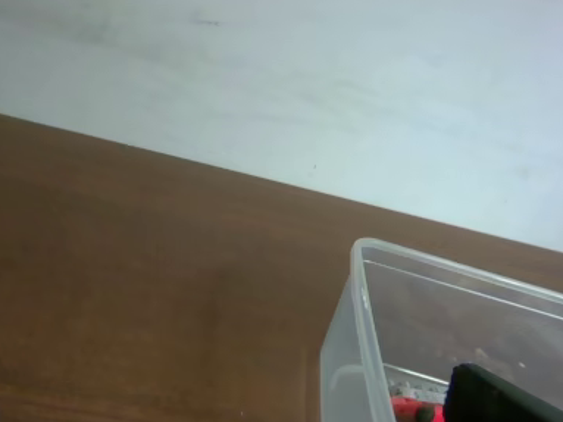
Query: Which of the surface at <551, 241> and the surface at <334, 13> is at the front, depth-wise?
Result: surface at <334, 13>
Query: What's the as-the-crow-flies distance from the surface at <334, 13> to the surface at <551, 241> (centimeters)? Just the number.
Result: 45.1
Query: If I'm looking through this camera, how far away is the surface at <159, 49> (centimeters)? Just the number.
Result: 55.5
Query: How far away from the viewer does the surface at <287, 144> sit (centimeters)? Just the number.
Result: 62.3
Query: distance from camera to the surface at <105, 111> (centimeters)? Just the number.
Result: 58.2
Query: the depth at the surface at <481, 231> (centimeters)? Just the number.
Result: 70.7
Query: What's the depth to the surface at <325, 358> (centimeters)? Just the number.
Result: 36.1
